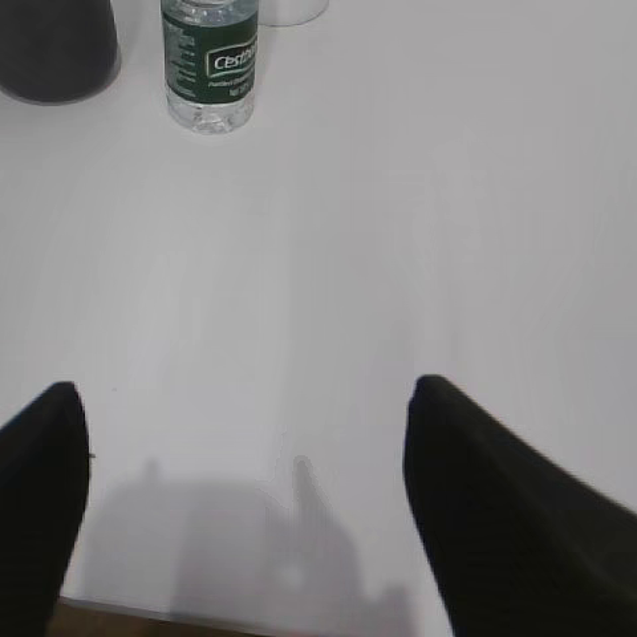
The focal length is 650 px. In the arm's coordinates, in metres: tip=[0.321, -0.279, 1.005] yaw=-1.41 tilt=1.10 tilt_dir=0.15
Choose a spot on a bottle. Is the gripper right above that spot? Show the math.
Bottle: at (209, 33)
Where the gripper would land: below the image
Error right in the image: about -0.017 m
Error up in the image: about 0.282 m
Image right, in the arm's axes = (cos(yaw), sin(yaw)) = (cos(-1.41), sin(-1.41)) = (0.160, -0.987)
Image up, in the arm's axes = (-sin(yaw), cos(yaw)) = (0.987, 0.160)
Move = error right * image right + error up * image up = -0.017 * (0.160, -0.987) + 0.282 * (0.987, 0.160) = (0.276, 0.062) m
New position = tip + move = (0.321, -0.279) + (0.276, 0.062) = (0.597, -0.217) m
Distance to move = sqrt(0.276^2 + 0.062^2) = 0.283 m
Lined up (within 0.02 m)? 0.283 >= 0.02, so no
